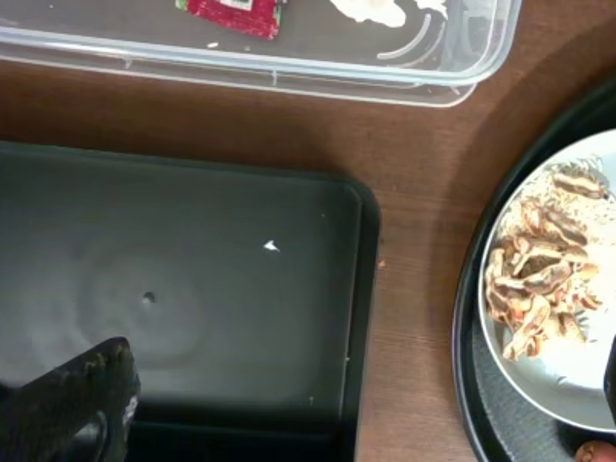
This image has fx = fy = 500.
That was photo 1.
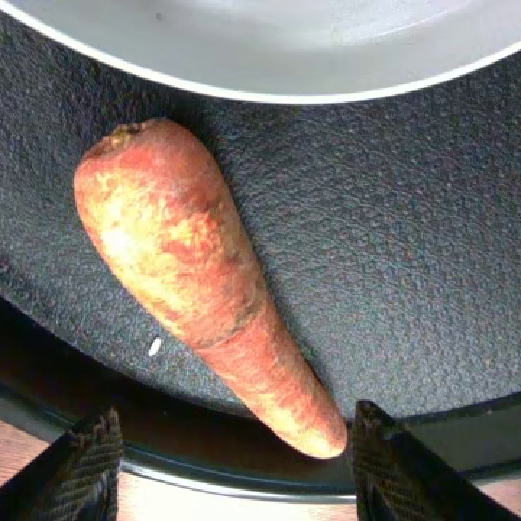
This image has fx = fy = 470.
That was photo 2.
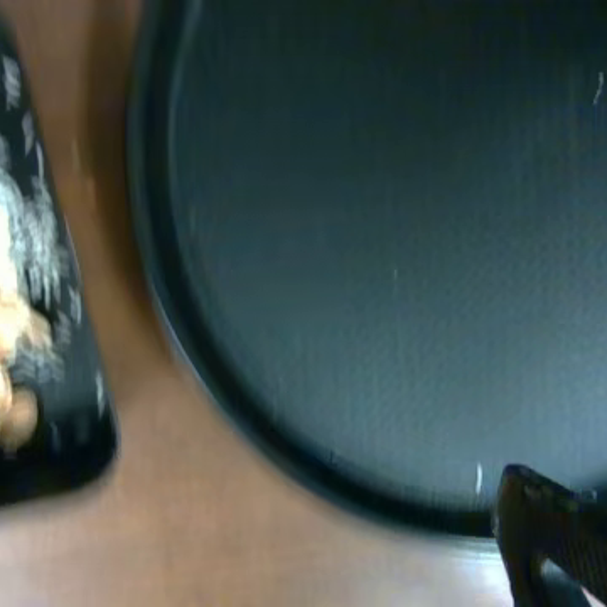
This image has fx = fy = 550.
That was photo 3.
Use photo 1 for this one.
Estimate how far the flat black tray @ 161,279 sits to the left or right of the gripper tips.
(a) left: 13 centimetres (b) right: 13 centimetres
a
